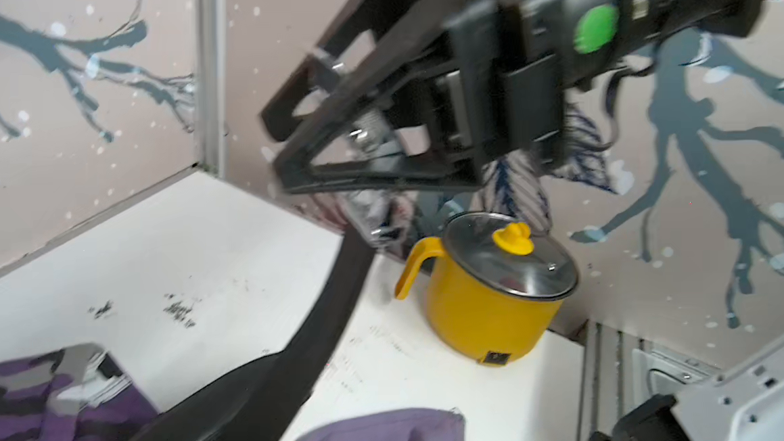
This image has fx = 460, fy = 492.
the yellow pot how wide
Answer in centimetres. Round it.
about 18 centimetres
